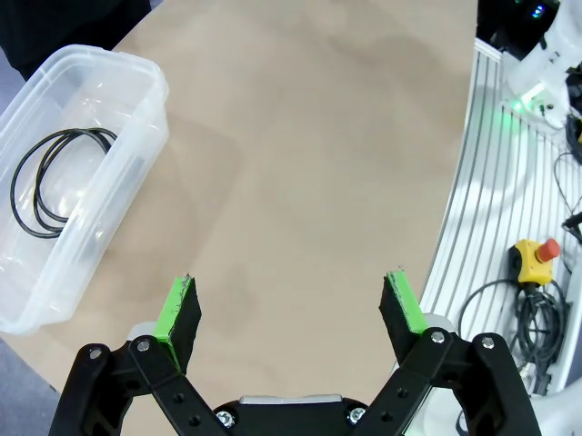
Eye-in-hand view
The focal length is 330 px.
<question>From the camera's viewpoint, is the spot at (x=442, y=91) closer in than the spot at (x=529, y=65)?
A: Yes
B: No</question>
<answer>A</answer>
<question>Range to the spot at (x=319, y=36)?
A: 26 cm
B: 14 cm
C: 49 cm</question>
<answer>C</answer>
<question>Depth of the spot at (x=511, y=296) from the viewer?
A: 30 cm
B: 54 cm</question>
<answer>B</answer>
